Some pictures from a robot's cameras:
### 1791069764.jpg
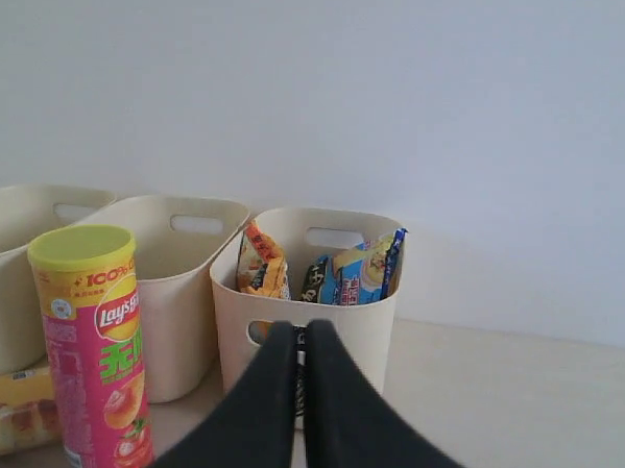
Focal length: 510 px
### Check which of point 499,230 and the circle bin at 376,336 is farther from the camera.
point 499,230

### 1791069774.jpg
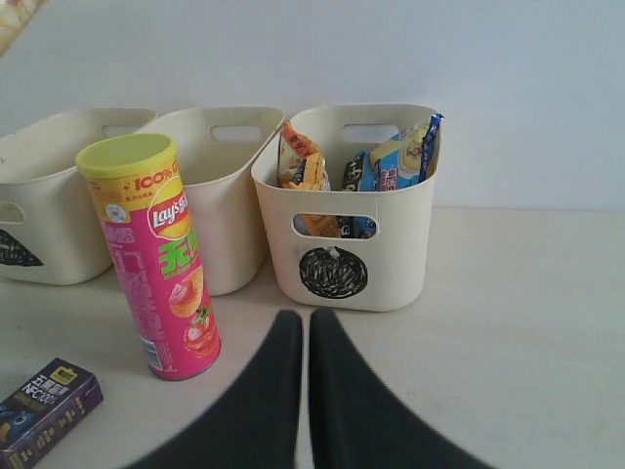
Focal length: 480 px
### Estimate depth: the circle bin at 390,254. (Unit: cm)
about 44.0 centimeters

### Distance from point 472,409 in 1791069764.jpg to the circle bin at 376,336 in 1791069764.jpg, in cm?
about 16.4 centimeters

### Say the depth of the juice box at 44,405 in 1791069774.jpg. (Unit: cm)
about 38.5 centimeters

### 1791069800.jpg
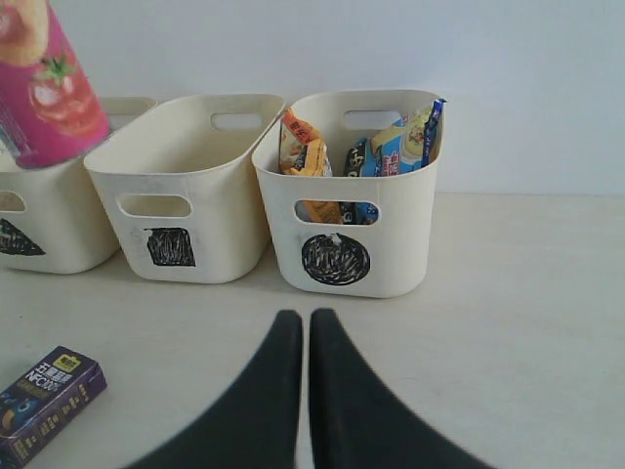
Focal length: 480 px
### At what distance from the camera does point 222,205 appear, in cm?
about 47.3 centimeters

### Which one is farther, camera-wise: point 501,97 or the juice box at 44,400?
point 501,97

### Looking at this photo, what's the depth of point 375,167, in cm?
about 55.8 centimeters

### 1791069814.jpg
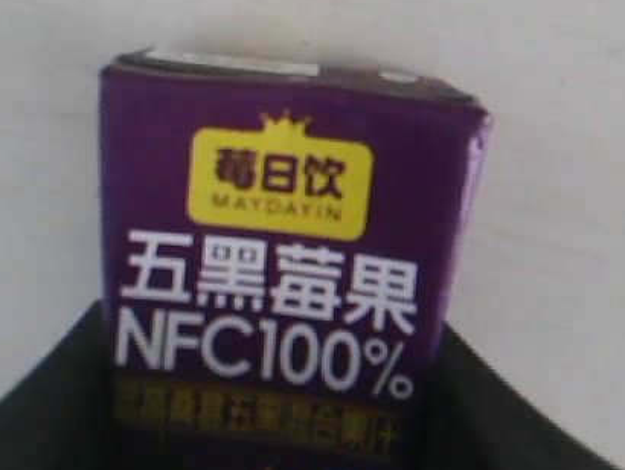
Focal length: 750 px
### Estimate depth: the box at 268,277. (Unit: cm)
about 9.4 centimeters

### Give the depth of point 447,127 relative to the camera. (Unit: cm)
about 8.8 centimeters

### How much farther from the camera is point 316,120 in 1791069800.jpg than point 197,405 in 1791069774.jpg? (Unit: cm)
20.9 centimeters

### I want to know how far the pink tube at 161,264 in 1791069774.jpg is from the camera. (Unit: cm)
about 37.5 centimeters

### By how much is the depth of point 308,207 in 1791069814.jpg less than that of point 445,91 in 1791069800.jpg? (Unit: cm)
49.6 centimeters

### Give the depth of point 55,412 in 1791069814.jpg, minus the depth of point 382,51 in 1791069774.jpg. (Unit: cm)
-49.6 centimeters

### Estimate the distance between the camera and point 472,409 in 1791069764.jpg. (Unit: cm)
about 53.0 centimeters

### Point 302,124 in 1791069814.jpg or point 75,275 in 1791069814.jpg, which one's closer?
point 302,124 in 1791069814.jpg

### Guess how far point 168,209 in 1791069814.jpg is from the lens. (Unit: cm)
about 9.1 centimeters

